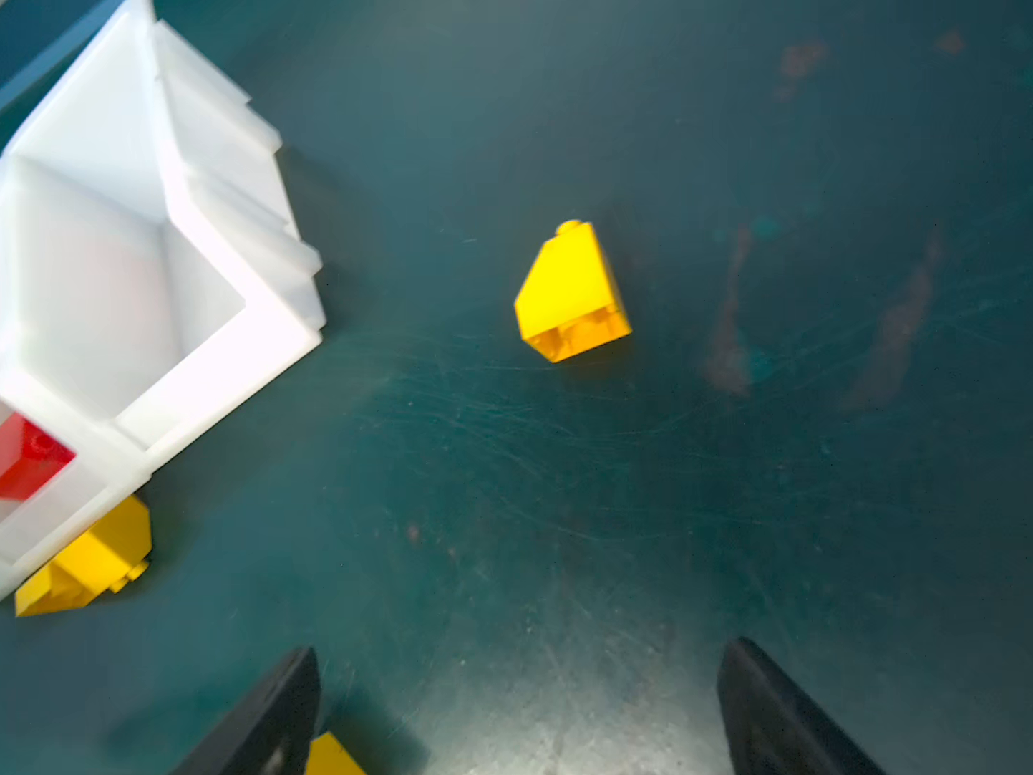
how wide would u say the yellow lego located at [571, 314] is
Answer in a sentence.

I'd say 0.033 m.

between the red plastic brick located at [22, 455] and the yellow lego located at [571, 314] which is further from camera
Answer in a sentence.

It would be the red plastic brick.

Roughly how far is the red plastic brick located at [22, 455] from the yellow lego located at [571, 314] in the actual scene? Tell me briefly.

Close to 0.277 m.

